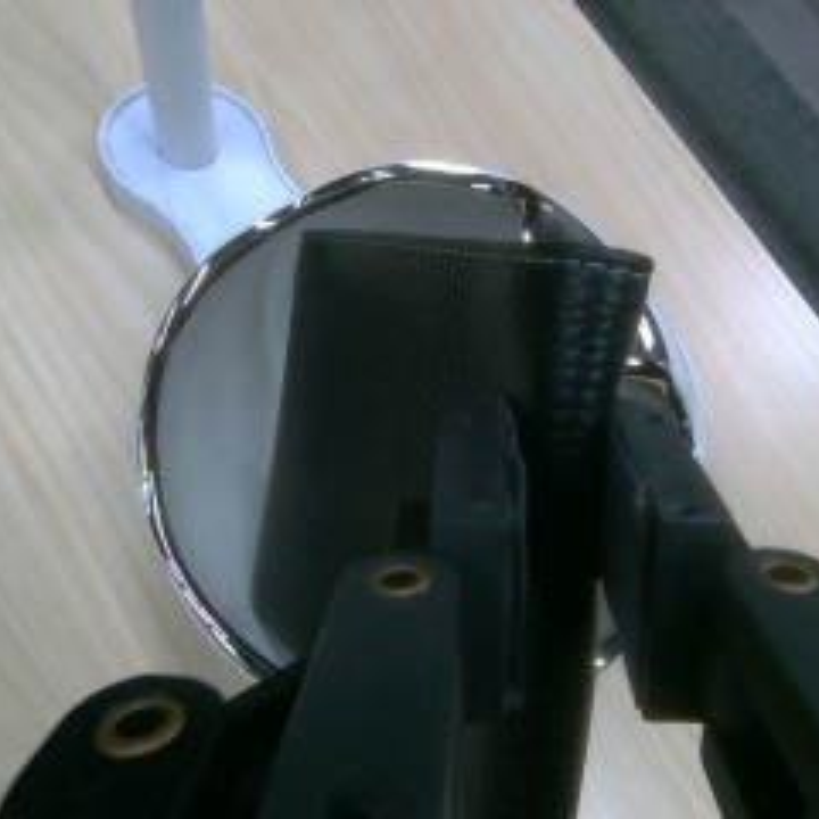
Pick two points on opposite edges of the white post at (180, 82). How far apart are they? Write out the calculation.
True span ~ 1.9 cm
Edges: (148, 86), (209, 80)
Span in pixels = sqrt((209 - 148)**2 + (86 - 80)**2) = 61 px
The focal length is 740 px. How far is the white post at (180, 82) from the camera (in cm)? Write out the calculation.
Depth = focal length * true span / span in pixels = 740 * 1.9 / 61 = 23.0 cm
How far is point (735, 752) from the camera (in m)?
0.069
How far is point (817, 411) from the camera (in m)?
0.312
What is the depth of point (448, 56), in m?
0.332
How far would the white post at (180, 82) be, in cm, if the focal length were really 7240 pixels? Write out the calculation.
Depth = focal length * true span / span in pixels = 7240 * 1.9 / 61 = 225.5 cm
